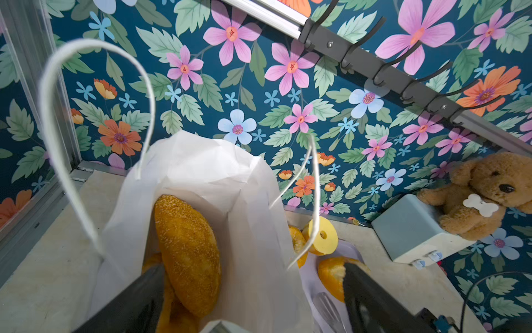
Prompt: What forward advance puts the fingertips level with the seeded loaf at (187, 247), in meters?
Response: That'd be 0.063 m.

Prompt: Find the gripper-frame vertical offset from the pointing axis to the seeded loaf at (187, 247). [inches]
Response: For the arm to point straight at the seeded loaf at (187, 247), its up/down shift in gripper coordinates is 2.2 in down.

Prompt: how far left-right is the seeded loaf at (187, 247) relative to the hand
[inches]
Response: Roughly 2.6 in left for the seeded loaf at (187, 247).

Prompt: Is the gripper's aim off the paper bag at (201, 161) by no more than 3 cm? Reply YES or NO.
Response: NO.

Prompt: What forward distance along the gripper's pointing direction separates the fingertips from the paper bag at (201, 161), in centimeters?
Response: About 13.5 cm, forward only.

